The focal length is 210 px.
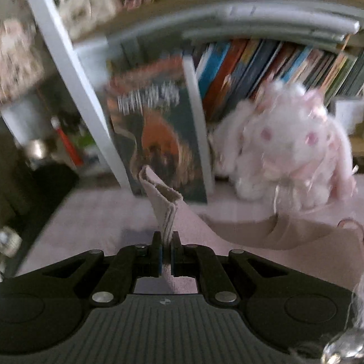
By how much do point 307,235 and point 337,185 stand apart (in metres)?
0.083

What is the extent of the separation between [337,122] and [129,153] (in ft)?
1.127

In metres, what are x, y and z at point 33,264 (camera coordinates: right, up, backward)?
(-0.315, -0.178, -0.339)

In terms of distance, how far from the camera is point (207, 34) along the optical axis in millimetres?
262

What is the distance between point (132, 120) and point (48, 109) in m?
0.572

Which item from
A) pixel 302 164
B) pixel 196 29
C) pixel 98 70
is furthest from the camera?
pixel 98 70

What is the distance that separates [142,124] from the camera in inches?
12.48

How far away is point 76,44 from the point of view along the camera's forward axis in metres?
0.266

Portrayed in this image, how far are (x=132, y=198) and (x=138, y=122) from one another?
0.556ft

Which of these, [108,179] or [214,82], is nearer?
[214,82]

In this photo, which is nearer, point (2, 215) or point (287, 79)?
point (287, 79)

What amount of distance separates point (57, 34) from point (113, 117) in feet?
0.617

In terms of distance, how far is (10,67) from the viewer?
0.273 meters

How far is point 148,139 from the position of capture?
0.324m

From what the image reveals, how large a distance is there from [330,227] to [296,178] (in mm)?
97

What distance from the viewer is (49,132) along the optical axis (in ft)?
2.121

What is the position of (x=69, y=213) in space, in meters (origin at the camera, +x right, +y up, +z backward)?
(-0.269, -0.075, -0.446)

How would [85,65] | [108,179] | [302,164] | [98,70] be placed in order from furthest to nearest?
[108,179] → [98,70] → [85,65] → [302,164]

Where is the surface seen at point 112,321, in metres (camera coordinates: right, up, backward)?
(-0.017, -0.036, -0.043)

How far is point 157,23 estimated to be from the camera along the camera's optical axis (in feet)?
1.020

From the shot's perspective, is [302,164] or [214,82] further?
[214,82]

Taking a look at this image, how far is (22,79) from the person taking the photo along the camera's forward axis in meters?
0.297

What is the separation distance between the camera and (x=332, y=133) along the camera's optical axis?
21.3 cm
